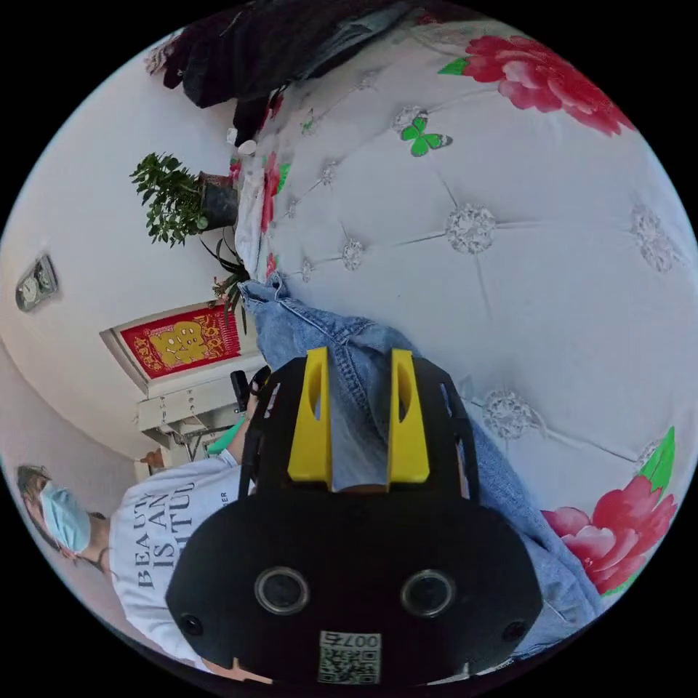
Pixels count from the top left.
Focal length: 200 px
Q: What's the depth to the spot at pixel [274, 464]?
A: ~63 mm
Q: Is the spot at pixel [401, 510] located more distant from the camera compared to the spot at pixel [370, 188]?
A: No
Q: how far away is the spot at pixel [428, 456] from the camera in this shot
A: ~63 mm
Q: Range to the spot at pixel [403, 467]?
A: ~61 mm
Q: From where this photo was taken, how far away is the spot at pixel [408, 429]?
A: ~73 mm
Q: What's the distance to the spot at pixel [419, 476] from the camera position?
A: ~58 mm
